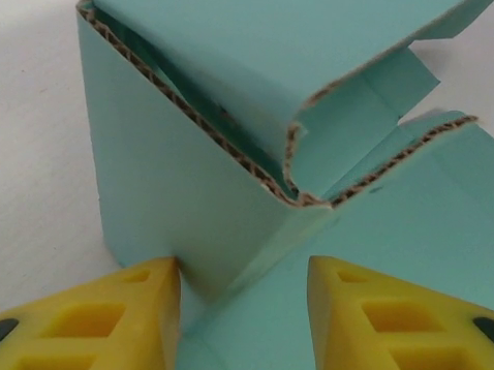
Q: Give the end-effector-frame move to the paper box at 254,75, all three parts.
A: right: 0.2 cm, then up: 5.2 cm, then back: 1.1 cm
